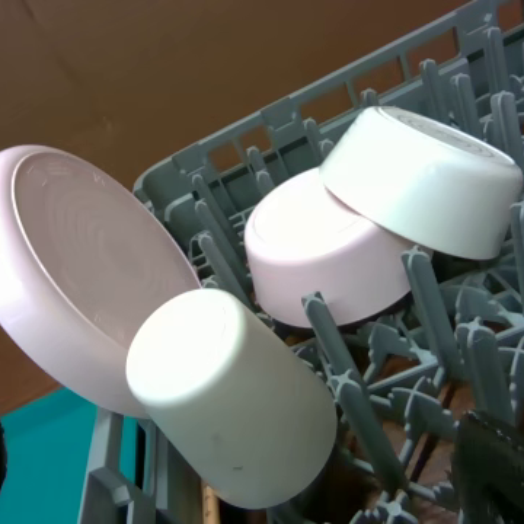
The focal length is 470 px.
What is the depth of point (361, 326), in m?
0.275
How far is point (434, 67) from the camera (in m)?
0.404
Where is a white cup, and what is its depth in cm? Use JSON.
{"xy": [236, 399], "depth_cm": 17.9}
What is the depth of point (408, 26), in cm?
54.9
